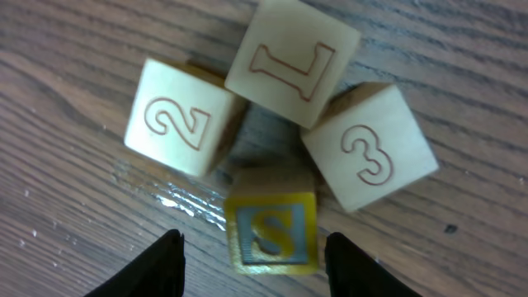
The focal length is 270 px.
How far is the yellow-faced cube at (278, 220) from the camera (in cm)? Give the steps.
Actual size ≈ 2.9 cm
Endpoints: (227, 222), (315, 219)
Size in the image = √((315 - 227)² + (222 - 219)²) = 88 px
Depth = focal length × actual size / size in the image = 270 × 2.9 / 88 = 8.9 cm
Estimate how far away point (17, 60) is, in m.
0.117
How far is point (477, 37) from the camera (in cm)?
9.5
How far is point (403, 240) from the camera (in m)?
0.116
